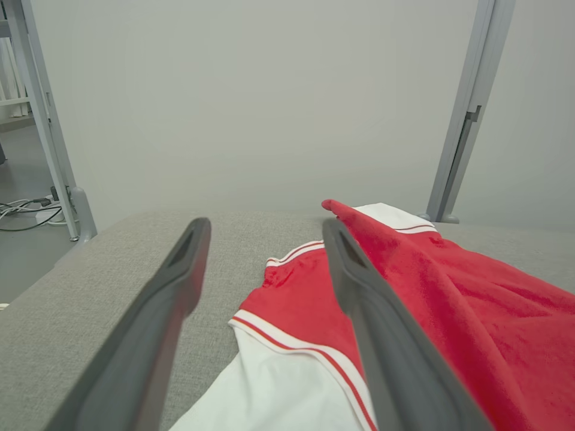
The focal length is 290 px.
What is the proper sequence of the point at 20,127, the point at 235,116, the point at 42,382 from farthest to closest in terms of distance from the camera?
the point at 20,127, the point at 235,116, the point at 42,382

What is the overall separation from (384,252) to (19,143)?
2827mm

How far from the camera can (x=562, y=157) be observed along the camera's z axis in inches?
25.40

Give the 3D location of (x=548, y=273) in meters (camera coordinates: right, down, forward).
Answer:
(0.288, 0.065, 0.327)

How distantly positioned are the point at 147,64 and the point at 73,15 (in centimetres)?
19.8

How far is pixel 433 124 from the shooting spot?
0.639 metres

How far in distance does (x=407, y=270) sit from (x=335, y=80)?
0.474m

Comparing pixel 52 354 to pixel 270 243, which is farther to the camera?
pixel 270 243

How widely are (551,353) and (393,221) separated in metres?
0.219

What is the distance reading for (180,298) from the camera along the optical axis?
0.244 ft

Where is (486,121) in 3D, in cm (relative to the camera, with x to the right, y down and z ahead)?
(42.6, -20.1, 63.2)

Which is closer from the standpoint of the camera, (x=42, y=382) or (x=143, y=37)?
(x=42, y=382)

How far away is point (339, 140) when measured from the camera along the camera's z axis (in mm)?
676

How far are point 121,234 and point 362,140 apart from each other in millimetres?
524

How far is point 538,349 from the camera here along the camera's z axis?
22.3 centimetres

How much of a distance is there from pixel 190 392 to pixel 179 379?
0.014 metres

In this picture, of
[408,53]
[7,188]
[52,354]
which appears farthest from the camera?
[7,188]

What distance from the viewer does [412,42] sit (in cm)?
57.5

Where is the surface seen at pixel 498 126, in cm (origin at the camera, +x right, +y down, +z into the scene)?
(45.4, -19.3, 63.3)

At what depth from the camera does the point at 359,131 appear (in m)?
0.663

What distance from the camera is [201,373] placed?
0.214m

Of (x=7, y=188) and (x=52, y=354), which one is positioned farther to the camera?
(x=7, y=188)

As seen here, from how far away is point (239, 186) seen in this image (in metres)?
0.761
